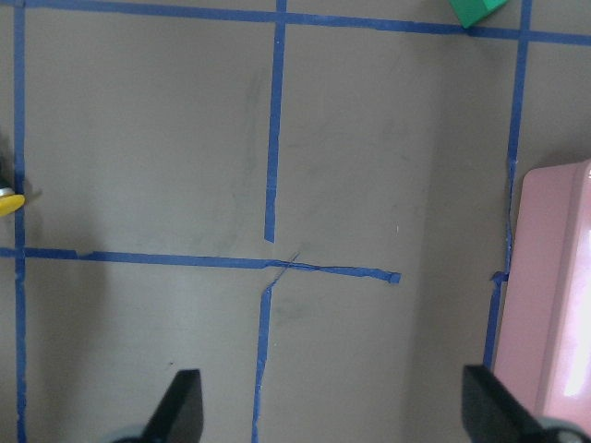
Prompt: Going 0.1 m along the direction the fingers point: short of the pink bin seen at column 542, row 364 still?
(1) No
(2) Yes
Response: 2

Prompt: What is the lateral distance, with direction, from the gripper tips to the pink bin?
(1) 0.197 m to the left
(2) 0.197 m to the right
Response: 2

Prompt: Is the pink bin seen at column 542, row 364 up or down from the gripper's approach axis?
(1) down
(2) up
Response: 1

